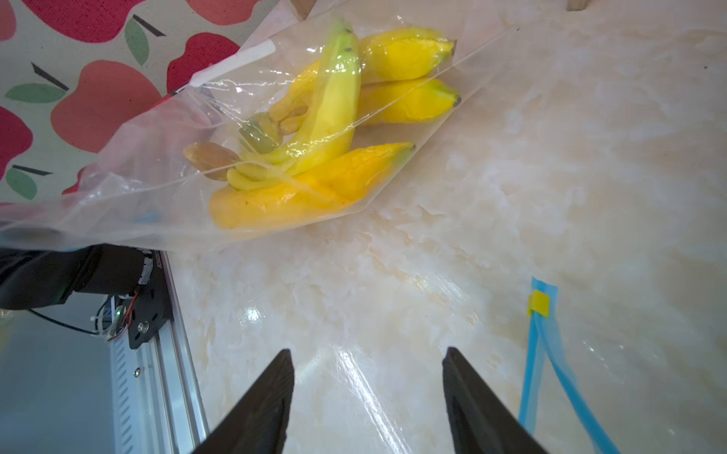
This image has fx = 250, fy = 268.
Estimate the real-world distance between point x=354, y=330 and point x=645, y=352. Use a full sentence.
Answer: Taking depth into account, point x=354, y=330 and point x=645, y=352 are 0.191 m apart.
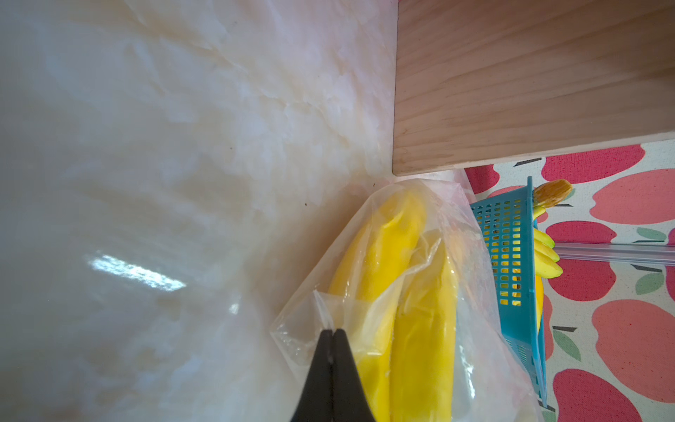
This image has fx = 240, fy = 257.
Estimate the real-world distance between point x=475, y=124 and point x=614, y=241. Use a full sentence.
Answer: Taking depth into account, point x=475, y=124 and point x=614, y=241 are 0.731 m apart.
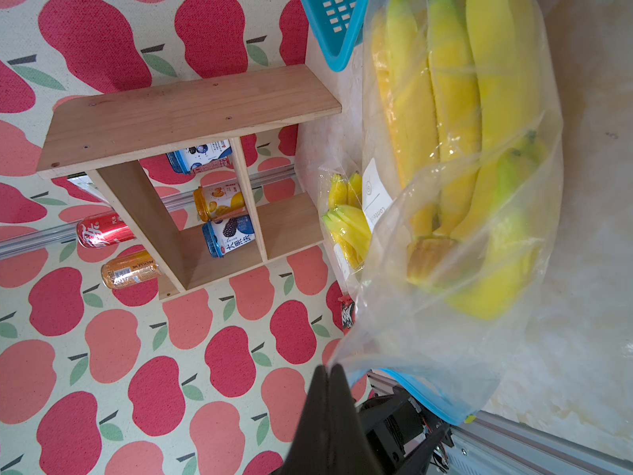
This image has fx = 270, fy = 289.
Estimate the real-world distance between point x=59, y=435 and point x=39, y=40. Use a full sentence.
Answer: Taking depth into account, point x=59, y=435 and point x=39, y=40 are 0.852 m apart.
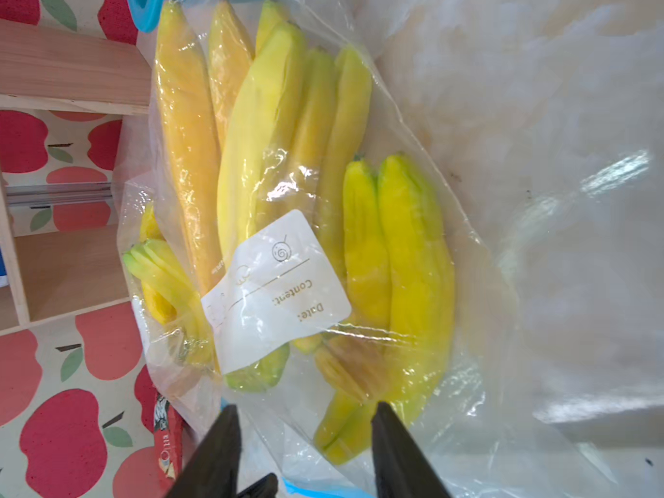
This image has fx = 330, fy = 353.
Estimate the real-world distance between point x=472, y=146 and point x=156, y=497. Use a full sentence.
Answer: Taking depth into account, point x=472, y=146 and point x=156, y=497 are 0.882 m apart.
